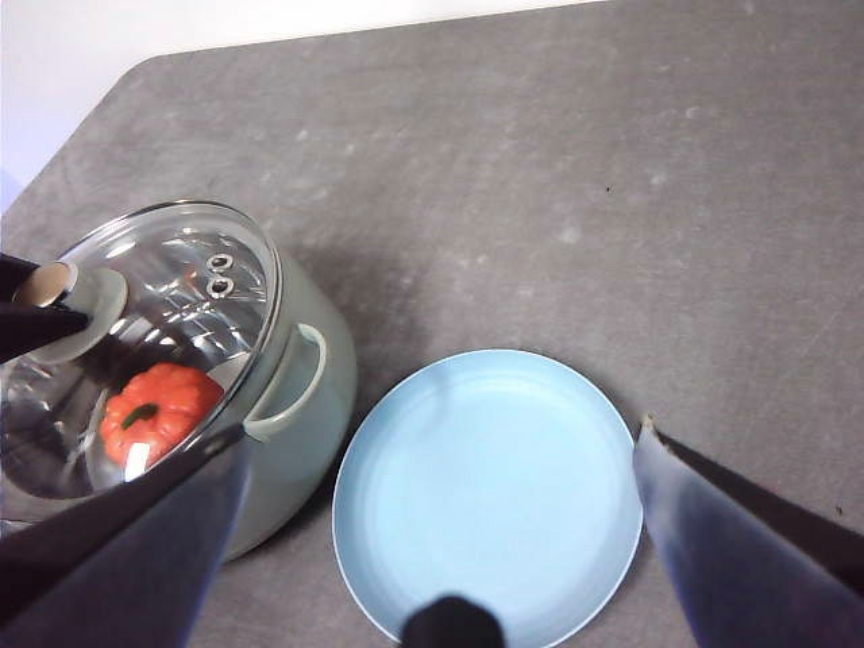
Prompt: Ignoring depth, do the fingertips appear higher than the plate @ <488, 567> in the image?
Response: Yes

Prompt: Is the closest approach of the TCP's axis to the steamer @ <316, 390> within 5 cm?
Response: No

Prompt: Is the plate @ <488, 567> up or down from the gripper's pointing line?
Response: down

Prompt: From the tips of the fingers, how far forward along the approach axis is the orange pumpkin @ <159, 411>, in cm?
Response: 22.9

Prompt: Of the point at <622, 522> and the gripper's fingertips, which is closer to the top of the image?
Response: The gripper's fingertips

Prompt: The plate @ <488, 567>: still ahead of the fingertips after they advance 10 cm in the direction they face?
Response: Yes

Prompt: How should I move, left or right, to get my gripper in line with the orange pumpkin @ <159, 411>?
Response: left

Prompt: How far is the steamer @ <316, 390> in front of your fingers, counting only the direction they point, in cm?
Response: 19.2

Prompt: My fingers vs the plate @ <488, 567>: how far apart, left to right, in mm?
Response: 28 to the right

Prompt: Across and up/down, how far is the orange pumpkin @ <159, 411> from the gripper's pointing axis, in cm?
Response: 18.0 to the left, 12.2 down

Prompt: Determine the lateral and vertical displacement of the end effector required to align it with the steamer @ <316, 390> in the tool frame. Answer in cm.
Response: 7.1 to the left, 8.9 down

